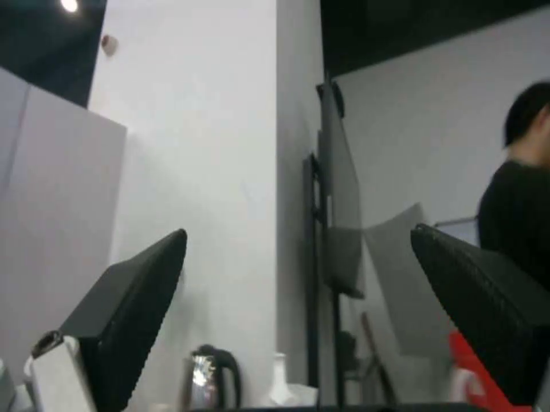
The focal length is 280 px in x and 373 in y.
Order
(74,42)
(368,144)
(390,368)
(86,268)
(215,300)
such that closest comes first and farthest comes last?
(215,300) < (86,268) < (390,368) < (368,144) < (74,42)

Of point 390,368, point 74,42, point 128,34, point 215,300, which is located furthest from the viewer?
point 74,42

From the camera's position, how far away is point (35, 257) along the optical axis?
1.089 metres

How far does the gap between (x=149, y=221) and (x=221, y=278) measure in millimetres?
447

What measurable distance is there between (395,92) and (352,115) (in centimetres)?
55.4

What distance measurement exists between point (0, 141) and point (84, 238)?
39.9cm

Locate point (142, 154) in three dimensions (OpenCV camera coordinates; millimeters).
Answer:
(-672, -196, 1389)

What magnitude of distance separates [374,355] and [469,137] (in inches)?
80.03

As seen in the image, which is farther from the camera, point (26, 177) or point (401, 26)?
point (401, 26)

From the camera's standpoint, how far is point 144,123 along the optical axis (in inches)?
56.62

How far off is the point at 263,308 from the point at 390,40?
357.7 cm

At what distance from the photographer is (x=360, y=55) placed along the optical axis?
146.27 inches

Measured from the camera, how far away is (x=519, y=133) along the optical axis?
111.6 cm

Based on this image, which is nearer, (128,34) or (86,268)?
(86,268)

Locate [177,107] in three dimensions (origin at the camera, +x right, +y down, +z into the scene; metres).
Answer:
(-0.488, -0.369, 1.376)

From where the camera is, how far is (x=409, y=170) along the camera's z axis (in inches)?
124.05

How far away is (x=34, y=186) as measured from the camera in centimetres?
111.9

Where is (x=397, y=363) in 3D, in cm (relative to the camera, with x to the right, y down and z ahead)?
(126.9, 123.5, 289.1)

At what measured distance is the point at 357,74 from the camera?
3680 millimetres

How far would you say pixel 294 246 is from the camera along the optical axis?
3.782ft

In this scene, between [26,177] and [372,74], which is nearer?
[26,177]

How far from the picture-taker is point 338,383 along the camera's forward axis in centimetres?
142.5

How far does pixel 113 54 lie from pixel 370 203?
2702 millimetres
